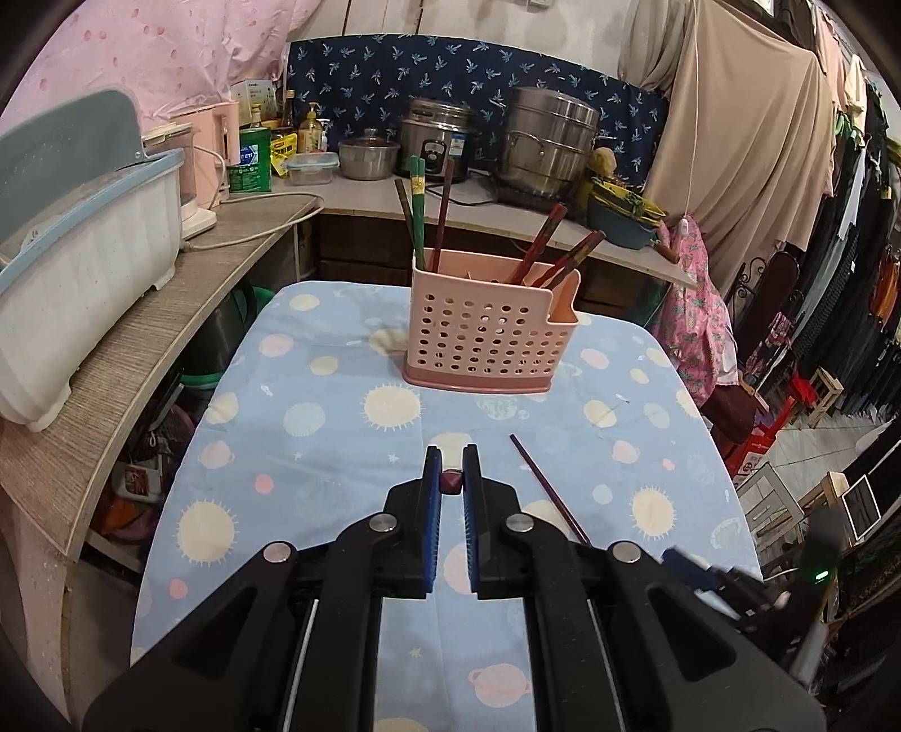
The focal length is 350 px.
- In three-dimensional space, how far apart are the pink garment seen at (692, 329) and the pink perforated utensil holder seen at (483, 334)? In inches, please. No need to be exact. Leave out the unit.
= 37
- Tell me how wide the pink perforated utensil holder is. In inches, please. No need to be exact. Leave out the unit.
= 7
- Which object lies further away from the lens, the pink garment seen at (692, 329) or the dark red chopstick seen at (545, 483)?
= pink garment
